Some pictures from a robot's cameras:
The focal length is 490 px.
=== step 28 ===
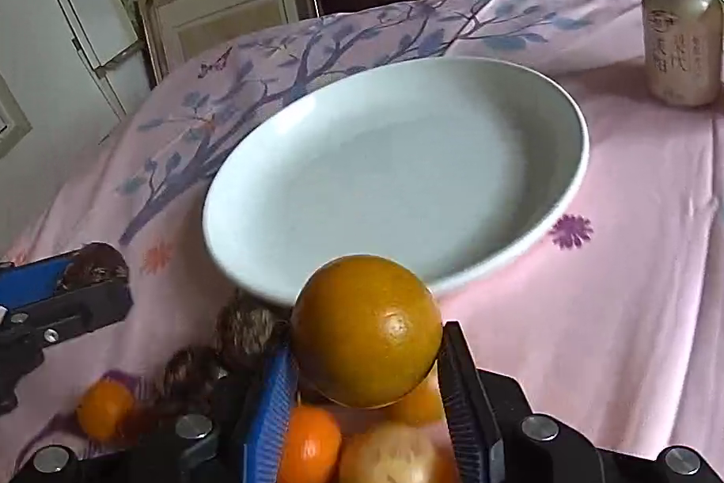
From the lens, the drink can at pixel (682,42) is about 27 cm away.
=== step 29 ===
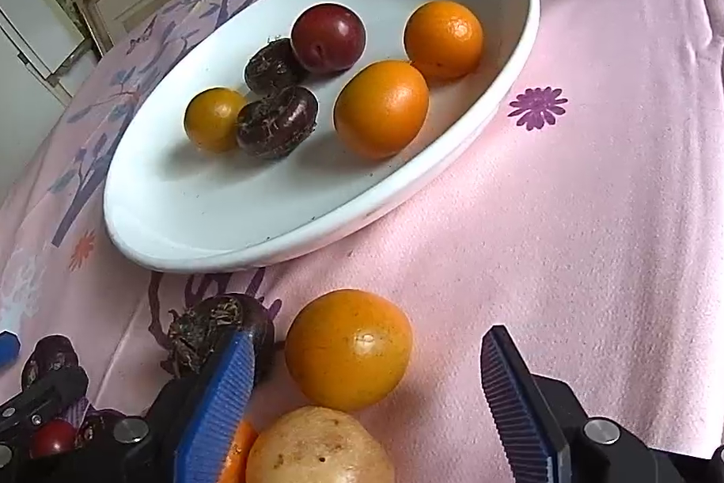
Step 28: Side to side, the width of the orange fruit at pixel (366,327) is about 4 cm.
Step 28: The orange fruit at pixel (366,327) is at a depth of 11 cm.
